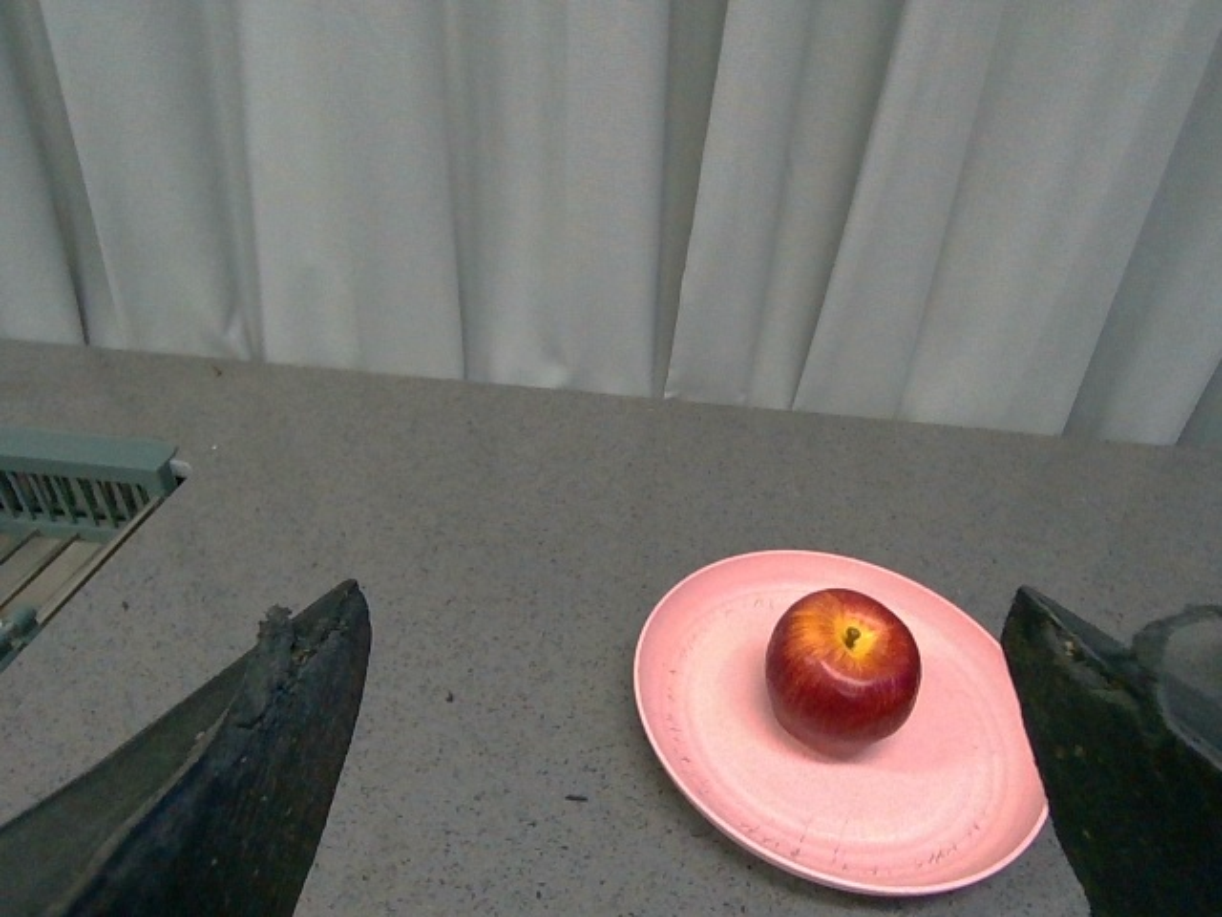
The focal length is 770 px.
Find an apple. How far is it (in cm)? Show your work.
Pixel: (842, 667)
Edges: (804, 597), (876, 740)
Apparent span = sqrt((876 - 804)^2 + (740 - 597)^2) = 160 px
True span: about 8.0 cm
Depth = focal length * true span / apparent span = 770 * 8.0 / 160 = 38.5 cm
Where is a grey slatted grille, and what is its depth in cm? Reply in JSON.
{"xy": [67, 488], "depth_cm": 63.1}
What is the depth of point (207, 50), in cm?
63.6
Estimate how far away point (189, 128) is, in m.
0.672
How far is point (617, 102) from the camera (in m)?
0.611
